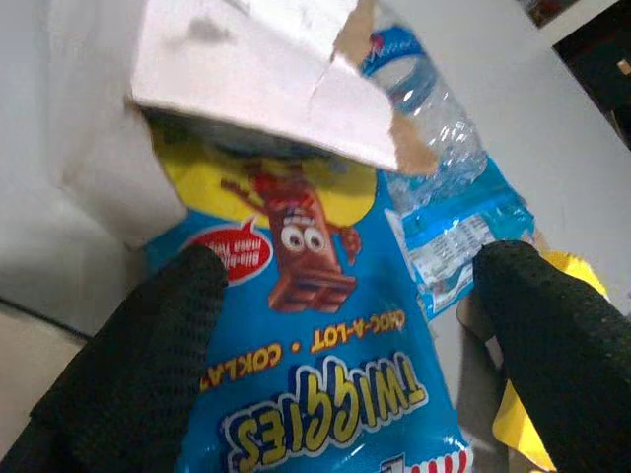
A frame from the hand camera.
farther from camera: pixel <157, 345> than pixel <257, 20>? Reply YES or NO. NO.
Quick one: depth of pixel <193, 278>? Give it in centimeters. About 8.1 centimetres.
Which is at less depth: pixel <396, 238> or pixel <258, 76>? Pixel <258, 76>.
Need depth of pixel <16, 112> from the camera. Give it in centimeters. About 12.4 centimetres.
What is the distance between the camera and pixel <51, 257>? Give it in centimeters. About 11.6 centimetres.
